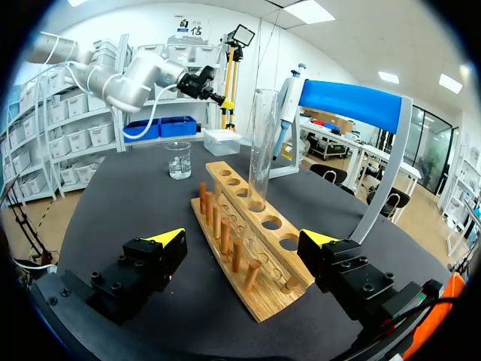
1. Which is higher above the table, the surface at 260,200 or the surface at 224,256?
the surface at 260,200
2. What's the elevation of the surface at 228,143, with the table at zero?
0.039 meters
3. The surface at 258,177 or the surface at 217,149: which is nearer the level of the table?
the surface at 217,149
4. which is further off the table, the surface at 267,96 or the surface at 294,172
the surface at 267,96
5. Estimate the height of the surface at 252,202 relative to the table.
0.092 meters
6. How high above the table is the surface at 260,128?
0.173 meters
